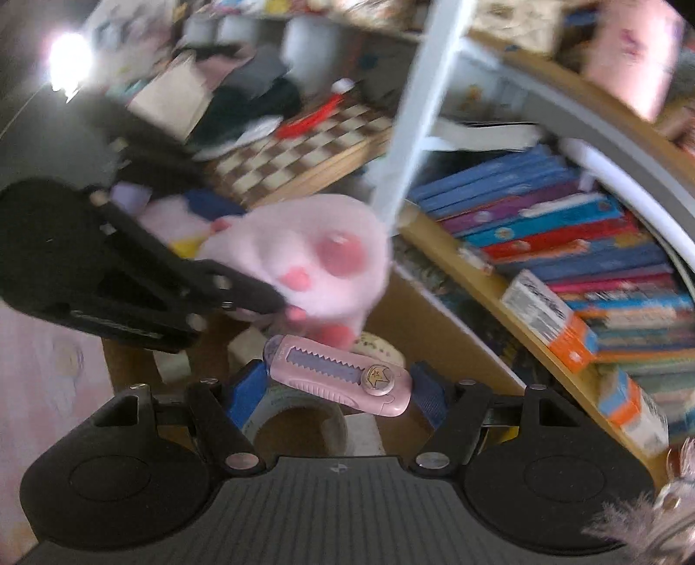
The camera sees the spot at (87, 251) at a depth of 3.1 in.
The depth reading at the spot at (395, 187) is 16.5 in.
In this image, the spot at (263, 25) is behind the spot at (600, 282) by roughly 17.8 in.
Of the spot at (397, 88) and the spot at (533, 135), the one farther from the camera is the spot at (397, 88).
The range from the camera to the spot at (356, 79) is 28.1 in.
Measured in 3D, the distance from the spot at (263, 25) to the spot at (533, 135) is 36.4 in.
